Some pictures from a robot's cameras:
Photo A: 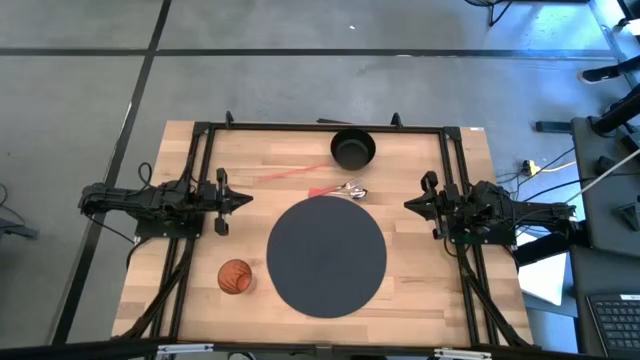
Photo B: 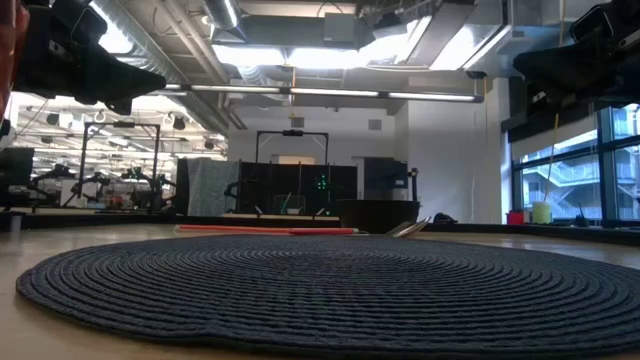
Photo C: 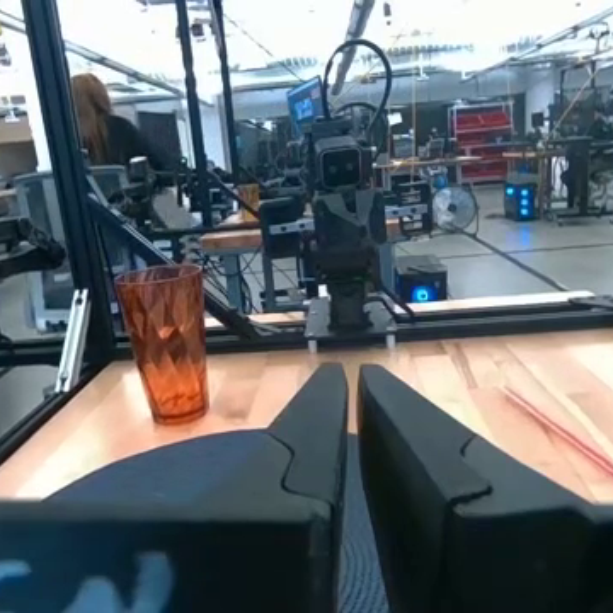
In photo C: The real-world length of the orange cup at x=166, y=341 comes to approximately 0.17 m.
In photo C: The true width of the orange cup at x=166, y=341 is 0.08 m.
